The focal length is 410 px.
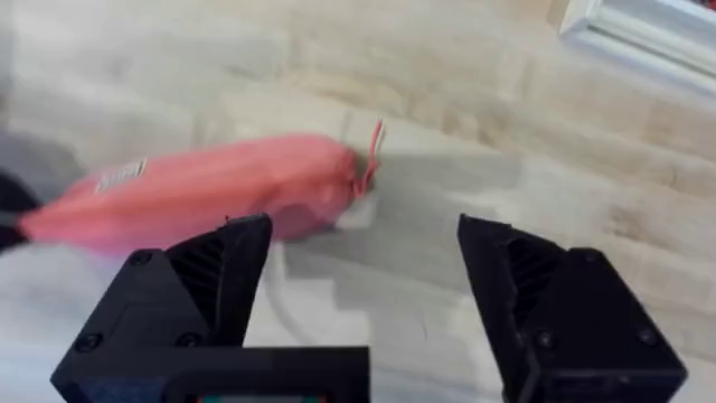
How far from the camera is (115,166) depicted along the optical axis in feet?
1.160

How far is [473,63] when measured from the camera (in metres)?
0.367

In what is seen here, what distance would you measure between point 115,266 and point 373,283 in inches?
8.87

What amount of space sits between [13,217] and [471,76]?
0.364m

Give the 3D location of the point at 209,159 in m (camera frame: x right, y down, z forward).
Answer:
(-0.112, -0.027, 0.299)

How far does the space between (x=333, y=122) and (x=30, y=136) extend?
259mm

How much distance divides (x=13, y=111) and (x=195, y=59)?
6.25 inches

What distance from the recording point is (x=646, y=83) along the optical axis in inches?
14.76

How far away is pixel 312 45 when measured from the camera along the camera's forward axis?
0.360m

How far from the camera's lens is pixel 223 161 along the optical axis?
0.964 ft

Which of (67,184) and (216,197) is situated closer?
(216,197)

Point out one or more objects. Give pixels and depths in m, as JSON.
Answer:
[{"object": "bag", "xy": [214, 190], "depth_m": 0.279}]

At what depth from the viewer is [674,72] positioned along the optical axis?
36.9 cm

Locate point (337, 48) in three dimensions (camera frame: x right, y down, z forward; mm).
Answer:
(-23, -130, 361)

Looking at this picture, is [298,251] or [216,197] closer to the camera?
[216,197]

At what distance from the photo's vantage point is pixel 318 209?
30.6 cm

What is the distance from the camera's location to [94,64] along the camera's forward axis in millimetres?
351

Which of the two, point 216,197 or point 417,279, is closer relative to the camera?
point 216,197
